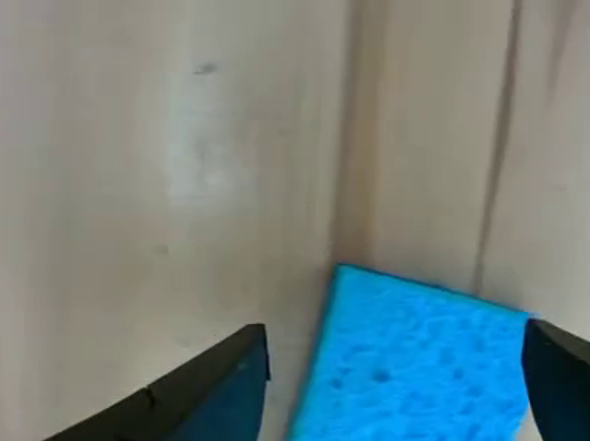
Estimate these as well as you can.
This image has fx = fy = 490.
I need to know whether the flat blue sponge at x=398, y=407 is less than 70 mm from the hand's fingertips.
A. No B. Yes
B. Yes
